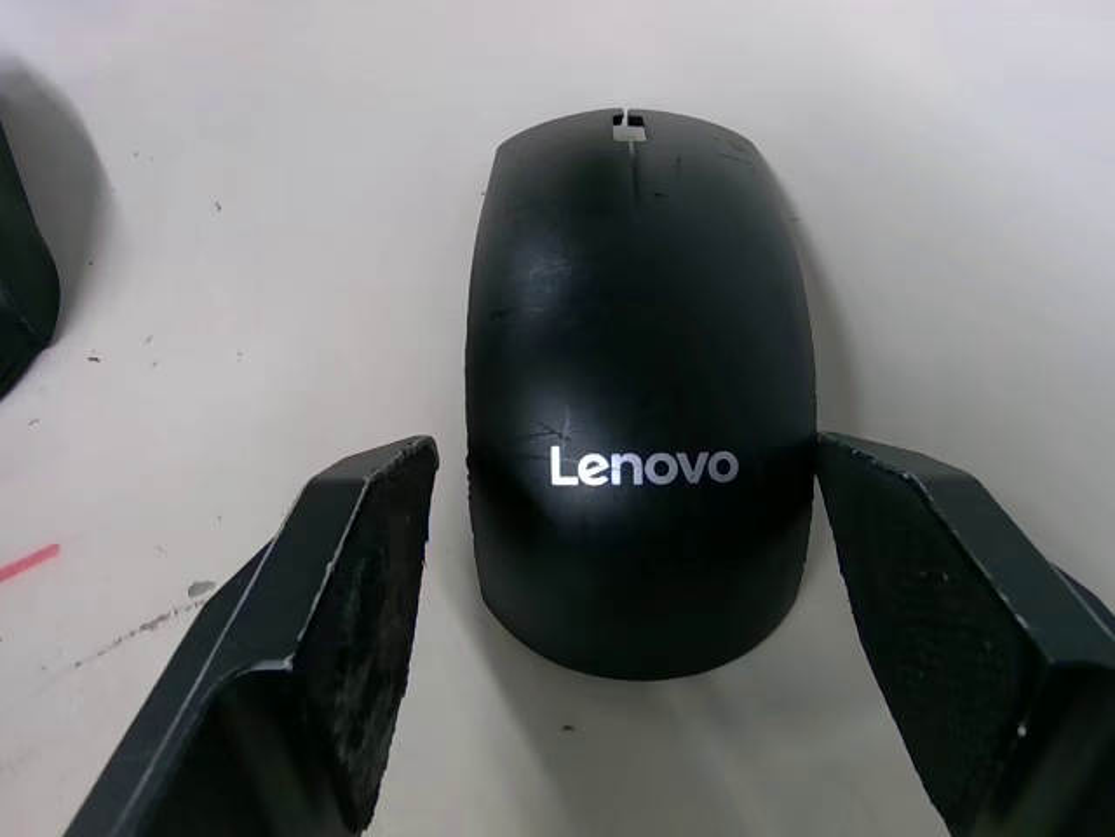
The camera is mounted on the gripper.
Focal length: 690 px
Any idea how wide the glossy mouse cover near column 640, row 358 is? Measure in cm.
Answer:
5.3
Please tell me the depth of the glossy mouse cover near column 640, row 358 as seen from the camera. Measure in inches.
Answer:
3.8
